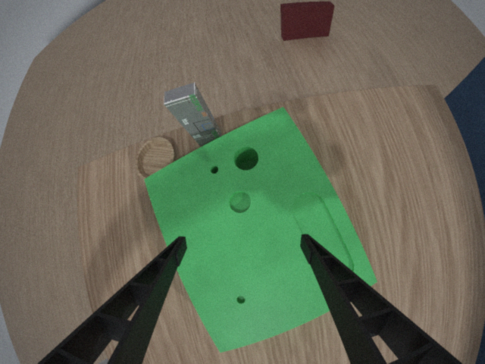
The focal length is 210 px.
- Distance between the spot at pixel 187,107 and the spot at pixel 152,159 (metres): 0.126
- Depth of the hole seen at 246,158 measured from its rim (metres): 0.040
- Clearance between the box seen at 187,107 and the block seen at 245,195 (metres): 0.020
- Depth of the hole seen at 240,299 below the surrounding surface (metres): 0.005
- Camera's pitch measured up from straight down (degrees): 15
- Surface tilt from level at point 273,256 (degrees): 0
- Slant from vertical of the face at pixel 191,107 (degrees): 0
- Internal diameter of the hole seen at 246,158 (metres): 0.025
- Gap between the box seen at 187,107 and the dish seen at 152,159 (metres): 0.034
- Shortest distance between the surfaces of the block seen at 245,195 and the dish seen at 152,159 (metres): 0.010
